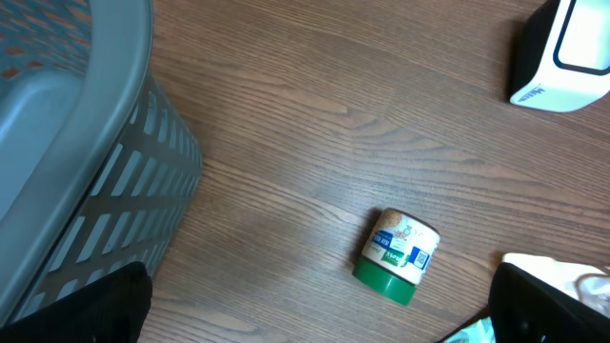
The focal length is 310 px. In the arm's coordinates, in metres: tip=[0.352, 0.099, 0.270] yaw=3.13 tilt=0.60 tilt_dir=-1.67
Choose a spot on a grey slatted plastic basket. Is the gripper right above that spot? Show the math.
Grey slatted plastic basket: at (100, 155)
Going straight down, the gripper lands at: (290, 232)
Gap right in the picture ≈ -0.065 m
Gap up in the picture ≈ 0.038 m
Picture right, in the arm's axes = (cos(yaw), sin(yaw)) = (cos(3.13), sin(3.13)) = (-1.000, 0.012)
Picture up, in the arm's axes = (-sin(yaw), cos(yaw)) = (-0.012, -1.000)
Move = gap right × picture right + gap up × picture up = -0.065 × (-1.000, 0.012) + 0.038 × (-0.012, -1.000) = (0.065, -0.039) m
Goal = tip + move = (0.352, 0.099) + (0.065, -0.039) = (0.417, 0.060) m
Length of the move = √(0.065² + (-0.039)²) = 0.076 m
Lined up (within 0.02 m)? 0.076 ≥ 0.02, so no
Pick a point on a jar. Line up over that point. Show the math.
Jar: at (401, 244)
Going straight down, the gripper lands at: (290, 232)
Gap right in the picture ≈ 0.111 m
Gap up in the picture ≈ -0.008 m
Picture right, in the arm's axes = (cos(yaw), sin(yaw)) = (cos(3.13), sin(3.13)) = (-1.000, 0.012)
Picture up, in the arm's axes = (-sin(yaw), cos(yaw)) = (-0.012, -1.000)
Move = gap right × picture right + gap up × picture up = 0.111 × (-1.000, 0.012) + (-0.008) × (-0.012, -1.000) = (-0.111, 0.009) m
Goal = tip + move = (0.352, 0.099) + (-0.111, 0.009) = (0.241, 0.108) m
Length of the move = √((-0.111)² + 0.009²) = 0.111 m
Already lined up (within 0.02 m)? 0.111 ≥ 0.02, so no
